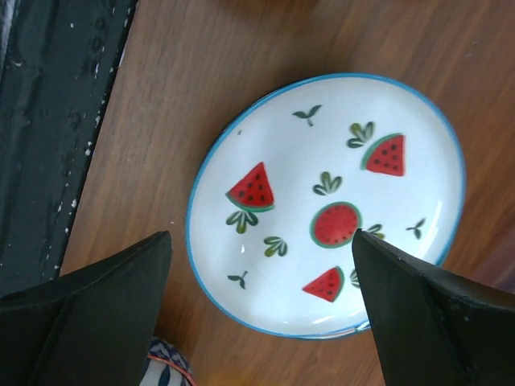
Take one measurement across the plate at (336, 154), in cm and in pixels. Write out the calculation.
Actual size ≈ 20.1 cm
Edges: (212, 299), (435, 108)
Size in the image = √((435 − 212)² + (299 − 108)²) = 294 px
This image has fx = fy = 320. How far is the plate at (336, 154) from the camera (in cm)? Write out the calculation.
Depth = focal length × actual size ÷ size in the image = 320 × 20.1 ÷ 294 = 21.9 cm
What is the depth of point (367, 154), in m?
0.220
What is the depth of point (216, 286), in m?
0.230
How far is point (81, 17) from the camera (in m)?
0.198
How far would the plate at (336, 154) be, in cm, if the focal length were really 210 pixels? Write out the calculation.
Depth = focal length × actual size ÷ size in the image = 210 × 20.1 ÷ 294 = 14.4 cm
